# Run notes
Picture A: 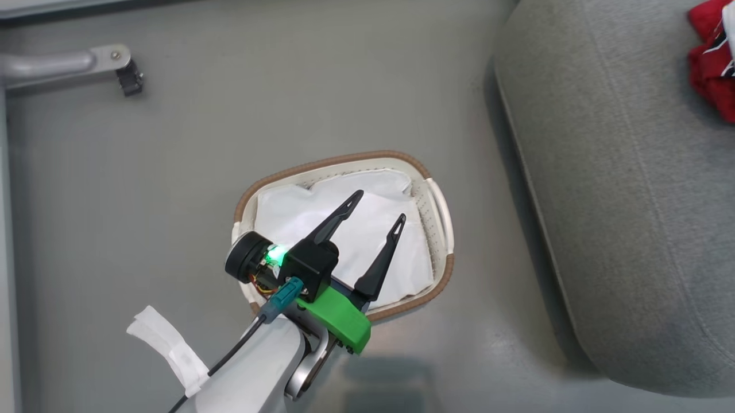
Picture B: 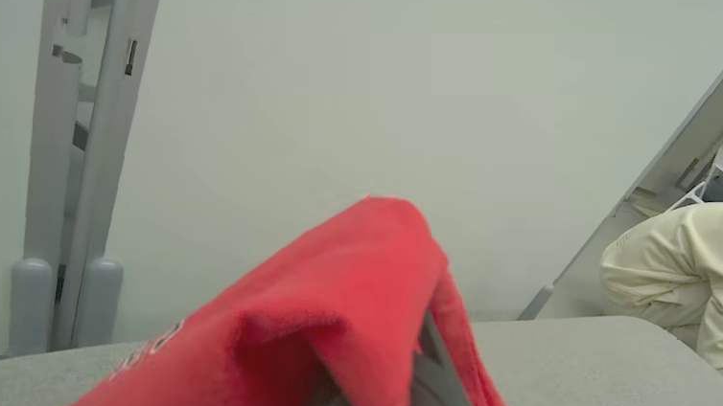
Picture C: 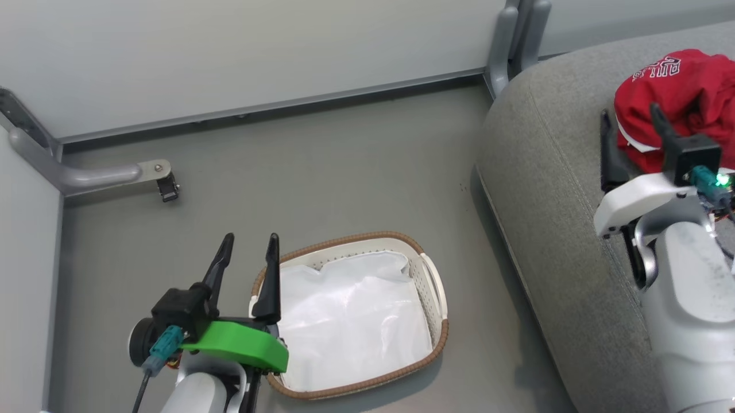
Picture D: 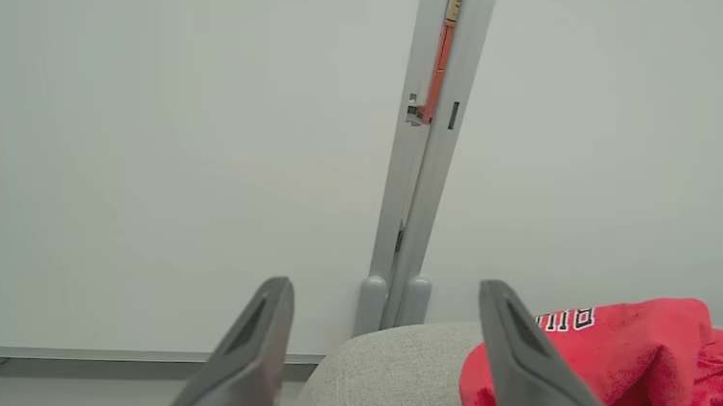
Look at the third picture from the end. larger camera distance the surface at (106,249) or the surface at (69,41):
The surface at (106,249).
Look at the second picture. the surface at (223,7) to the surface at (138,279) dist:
32.3 cm.
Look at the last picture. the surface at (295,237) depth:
65.3 cm.
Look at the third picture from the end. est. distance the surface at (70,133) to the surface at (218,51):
16.4 cm.
